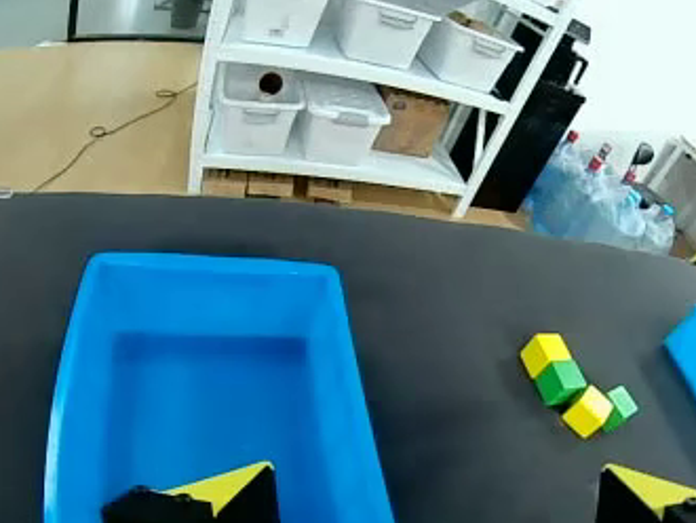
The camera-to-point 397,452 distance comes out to 29.0 centimeters.
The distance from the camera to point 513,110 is 157.3 centimeters.
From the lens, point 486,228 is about 52.9 centimeters away.
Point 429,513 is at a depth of 25.9 centimeters.
